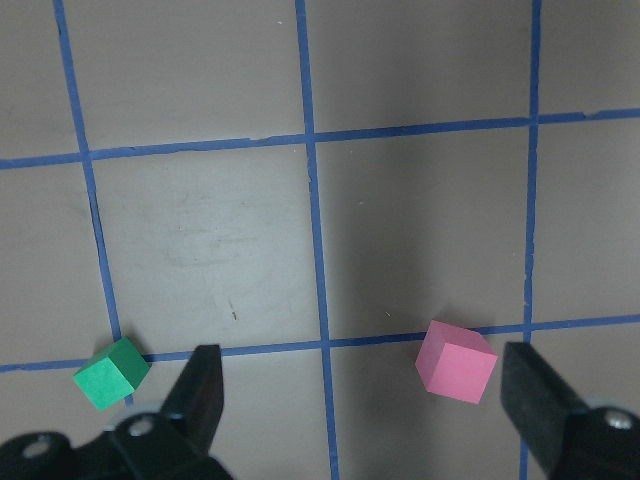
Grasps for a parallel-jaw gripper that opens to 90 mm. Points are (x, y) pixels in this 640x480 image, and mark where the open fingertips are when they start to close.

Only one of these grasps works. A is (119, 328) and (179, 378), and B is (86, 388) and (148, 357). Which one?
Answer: B

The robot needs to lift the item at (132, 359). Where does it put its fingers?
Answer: [[82, 345], [141, 396]]

